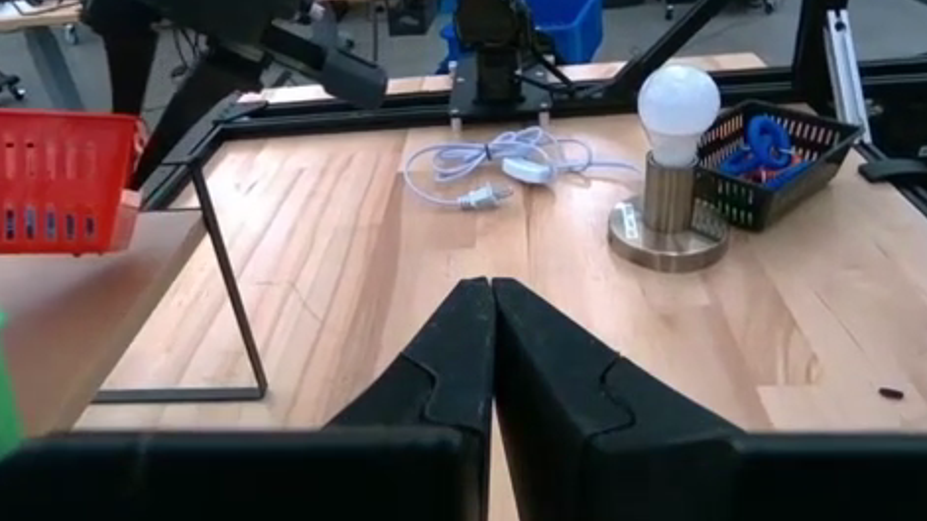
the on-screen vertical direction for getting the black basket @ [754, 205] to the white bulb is up
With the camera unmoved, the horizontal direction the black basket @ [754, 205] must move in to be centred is left.
